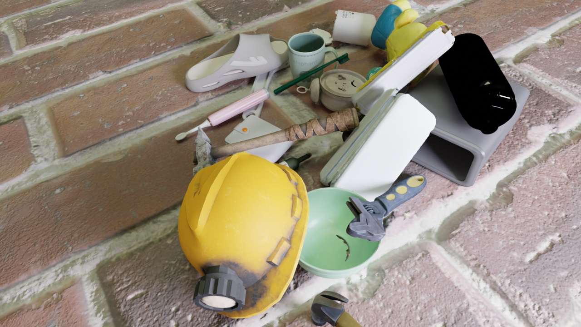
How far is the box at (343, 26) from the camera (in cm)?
106.2
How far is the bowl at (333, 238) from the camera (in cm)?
64.7
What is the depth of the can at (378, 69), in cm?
89.4
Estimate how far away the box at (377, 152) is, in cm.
73.8
